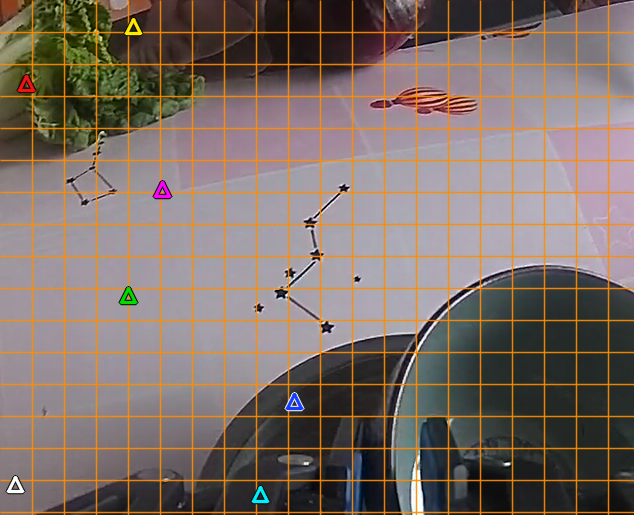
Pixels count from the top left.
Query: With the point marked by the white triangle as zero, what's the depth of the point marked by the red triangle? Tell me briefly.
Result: The point marked by the red triangle is farther by 9.5cm.
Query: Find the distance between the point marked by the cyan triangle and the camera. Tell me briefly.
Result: It's about 8.9cm away.
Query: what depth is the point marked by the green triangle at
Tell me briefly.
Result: Close to 29.7cm.
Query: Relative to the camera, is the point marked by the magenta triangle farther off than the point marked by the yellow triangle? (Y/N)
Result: N.
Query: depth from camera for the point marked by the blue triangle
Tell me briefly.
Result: Depth: 21.9cm.
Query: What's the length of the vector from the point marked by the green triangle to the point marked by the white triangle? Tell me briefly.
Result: ~10.5cm
